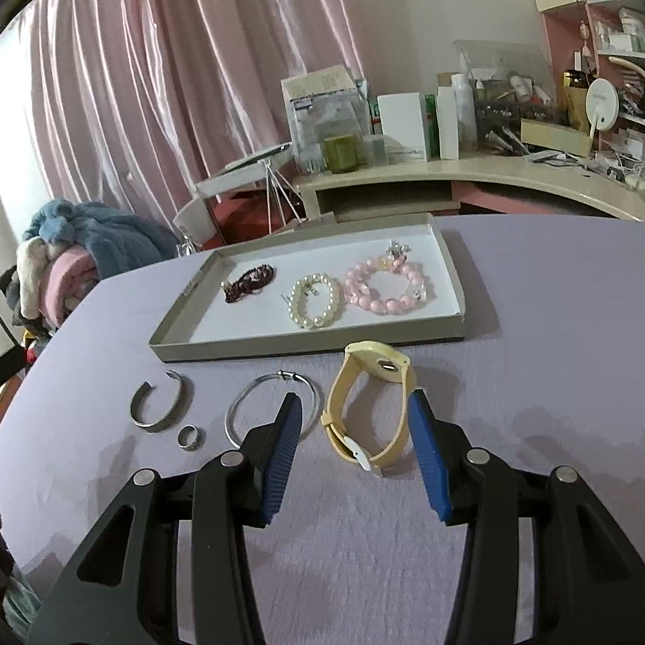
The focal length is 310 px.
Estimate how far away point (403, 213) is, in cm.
71.8
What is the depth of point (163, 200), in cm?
100.7
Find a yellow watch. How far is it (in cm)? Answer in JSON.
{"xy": [370, 356], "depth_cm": 19.3}
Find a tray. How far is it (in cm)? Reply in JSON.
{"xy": [202, 328], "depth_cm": 30.7}
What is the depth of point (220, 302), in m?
0.338
